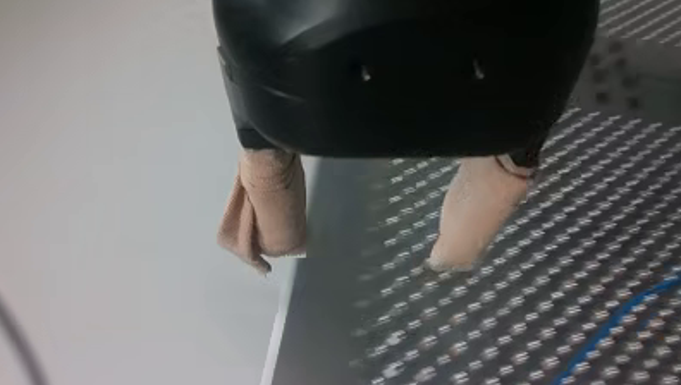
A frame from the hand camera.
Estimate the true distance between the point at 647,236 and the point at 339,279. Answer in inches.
approx. 9.8 inches
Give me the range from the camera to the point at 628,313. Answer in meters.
approx. 0.363 meters
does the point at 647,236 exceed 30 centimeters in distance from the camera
yes
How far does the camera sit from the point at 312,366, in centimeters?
approx. 31.4 centimeters
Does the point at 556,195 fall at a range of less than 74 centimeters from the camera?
yes
